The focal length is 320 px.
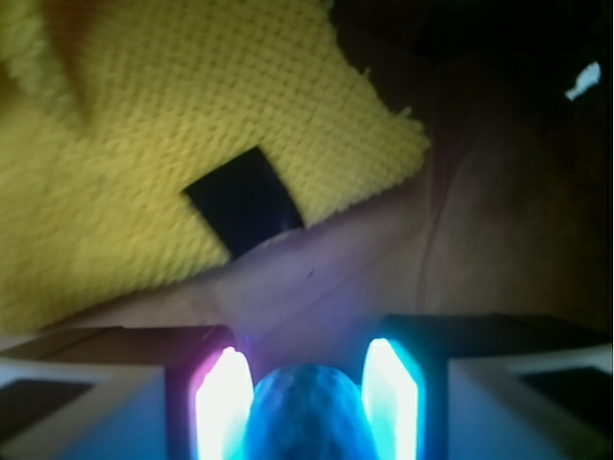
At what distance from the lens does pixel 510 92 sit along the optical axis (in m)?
0.078

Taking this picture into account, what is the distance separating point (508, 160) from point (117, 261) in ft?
0.320

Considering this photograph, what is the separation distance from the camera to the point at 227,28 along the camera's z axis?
0.177 feet

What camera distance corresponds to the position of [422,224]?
81 mm

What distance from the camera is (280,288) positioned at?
0.080m

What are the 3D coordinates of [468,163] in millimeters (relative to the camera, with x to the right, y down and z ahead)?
(45, -18, 79)

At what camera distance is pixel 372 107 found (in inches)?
2.46

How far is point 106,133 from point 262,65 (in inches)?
1.25

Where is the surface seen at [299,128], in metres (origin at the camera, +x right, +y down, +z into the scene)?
(0.002, -0.021, 0.062)

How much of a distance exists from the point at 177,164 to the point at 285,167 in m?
0.021

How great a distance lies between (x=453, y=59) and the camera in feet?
0.253

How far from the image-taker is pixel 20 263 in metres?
0.062

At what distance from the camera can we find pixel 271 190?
0.209ft

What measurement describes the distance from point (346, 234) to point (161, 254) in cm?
4.3

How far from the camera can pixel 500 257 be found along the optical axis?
8.2 centimetres

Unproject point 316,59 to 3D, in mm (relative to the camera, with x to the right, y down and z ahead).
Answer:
(5, -32, 58)

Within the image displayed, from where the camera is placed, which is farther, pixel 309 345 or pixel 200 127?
pixel 309 345

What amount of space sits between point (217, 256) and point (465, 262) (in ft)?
0.207
